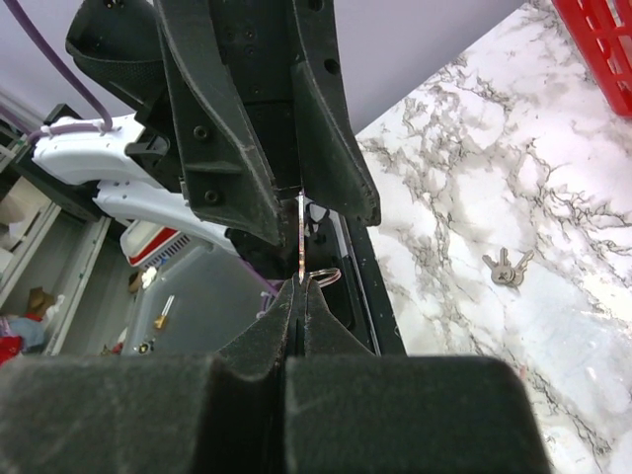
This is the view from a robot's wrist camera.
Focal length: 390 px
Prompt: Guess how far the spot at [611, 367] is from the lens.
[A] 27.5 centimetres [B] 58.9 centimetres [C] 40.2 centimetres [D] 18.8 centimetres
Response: A

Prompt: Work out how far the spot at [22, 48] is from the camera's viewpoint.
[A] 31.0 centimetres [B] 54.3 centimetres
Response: B

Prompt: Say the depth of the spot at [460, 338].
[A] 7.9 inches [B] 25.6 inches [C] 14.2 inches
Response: C

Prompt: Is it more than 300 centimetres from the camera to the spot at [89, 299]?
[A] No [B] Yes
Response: A

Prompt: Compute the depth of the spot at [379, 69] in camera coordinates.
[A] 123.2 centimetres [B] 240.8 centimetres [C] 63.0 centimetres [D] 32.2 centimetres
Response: C

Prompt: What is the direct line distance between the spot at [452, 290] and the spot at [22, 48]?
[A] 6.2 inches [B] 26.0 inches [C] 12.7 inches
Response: B

